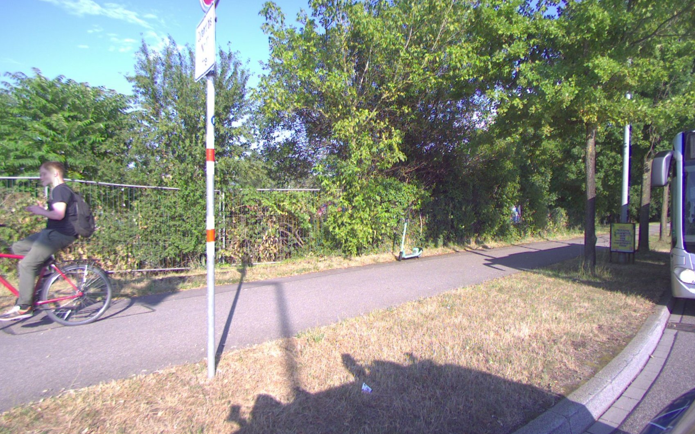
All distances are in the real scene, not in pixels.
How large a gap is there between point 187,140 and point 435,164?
972 cm

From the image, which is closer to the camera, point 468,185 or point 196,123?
point 196,123

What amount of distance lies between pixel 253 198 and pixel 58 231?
6.19 metres

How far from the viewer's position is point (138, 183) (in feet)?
28.5

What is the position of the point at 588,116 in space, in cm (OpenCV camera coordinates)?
(475, -191, 819)

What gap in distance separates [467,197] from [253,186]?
9.50 metres

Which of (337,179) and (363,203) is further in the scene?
(337,179)

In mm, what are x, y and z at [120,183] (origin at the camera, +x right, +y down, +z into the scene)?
(-4739, -668, 8356)

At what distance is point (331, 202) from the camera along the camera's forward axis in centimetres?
1084

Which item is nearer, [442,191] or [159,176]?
[159,176]

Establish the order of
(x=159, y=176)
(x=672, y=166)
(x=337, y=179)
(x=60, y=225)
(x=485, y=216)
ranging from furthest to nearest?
(x=485, y=216) → (x=337, y=179) → (x=159, y=176) → (x=672, y=166) → (x=60, y=225)

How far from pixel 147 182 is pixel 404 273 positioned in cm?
595

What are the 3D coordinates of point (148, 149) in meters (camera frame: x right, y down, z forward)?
(-4.69, -1.52, 9.44)

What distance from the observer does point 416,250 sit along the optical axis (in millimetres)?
11710

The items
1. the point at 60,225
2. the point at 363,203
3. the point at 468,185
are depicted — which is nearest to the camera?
the point at 60,225

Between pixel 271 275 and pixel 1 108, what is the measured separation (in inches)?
283

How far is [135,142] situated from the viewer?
10.1 metres

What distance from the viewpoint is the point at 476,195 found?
18.2 m

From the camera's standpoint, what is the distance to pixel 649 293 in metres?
7.24

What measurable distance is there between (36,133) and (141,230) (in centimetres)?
277

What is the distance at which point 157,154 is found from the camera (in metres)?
10.0

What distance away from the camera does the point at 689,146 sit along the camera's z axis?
6.62 meters

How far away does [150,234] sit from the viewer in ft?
29.1
